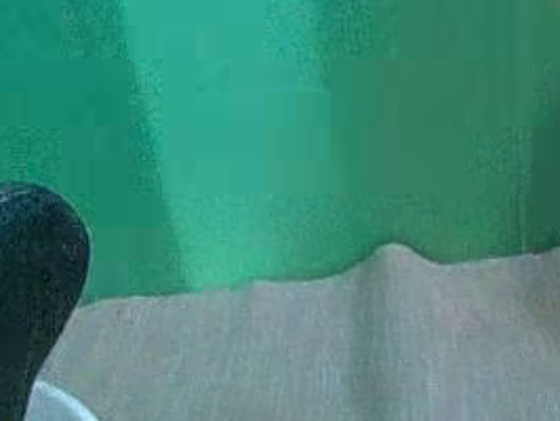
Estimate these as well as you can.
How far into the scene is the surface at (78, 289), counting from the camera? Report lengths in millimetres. about 104 mm
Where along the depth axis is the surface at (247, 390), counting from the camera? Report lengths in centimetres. about 35.5 cm
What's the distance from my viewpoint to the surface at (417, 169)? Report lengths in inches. about 15.5 in
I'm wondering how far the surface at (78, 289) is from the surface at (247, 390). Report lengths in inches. about 10.2 in
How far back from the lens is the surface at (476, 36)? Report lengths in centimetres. about 36.4 cm
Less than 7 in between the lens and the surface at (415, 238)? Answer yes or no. no
